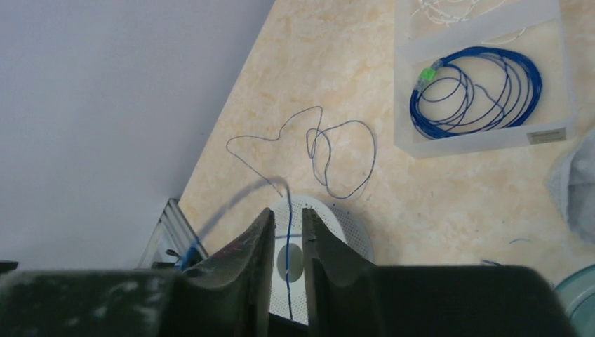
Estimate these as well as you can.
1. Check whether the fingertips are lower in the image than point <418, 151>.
Yes.
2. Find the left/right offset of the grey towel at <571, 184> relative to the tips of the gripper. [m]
0.265 metres to the right to line up with the grey towel at <571, 184>.
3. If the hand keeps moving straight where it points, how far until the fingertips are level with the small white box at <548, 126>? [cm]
Something like 13.5 centimetres.
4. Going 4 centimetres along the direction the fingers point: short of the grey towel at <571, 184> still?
Yes.
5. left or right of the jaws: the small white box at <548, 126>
Confirmed: right.
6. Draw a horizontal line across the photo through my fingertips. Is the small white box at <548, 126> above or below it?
The small white box at <548, 126> appears above the fingertips in the photo.
